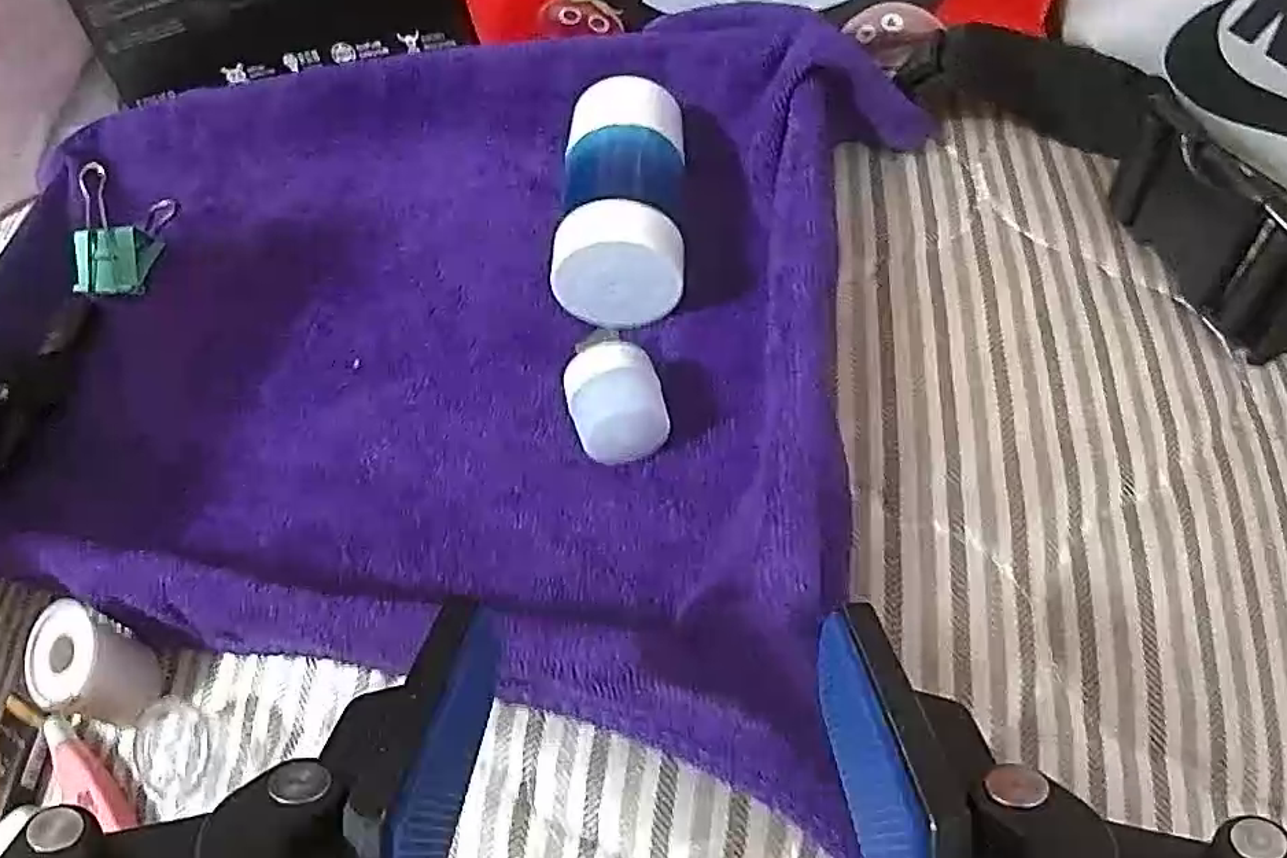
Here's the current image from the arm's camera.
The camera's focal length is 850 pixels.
Input: If the white roll slid steadily rightward across the picture while the blue-and-white tube stayed put, would their side-to-side gap shrink at first?
Output: yes
Input: If the photo were a map with north at the top, would the blue-and-white tube be south of the white roll?
Output: no
Input: To crop this photo so the white roll is cut out but the blue-and-white tube stays in, which side should be trimmed: right or left?
Output: left
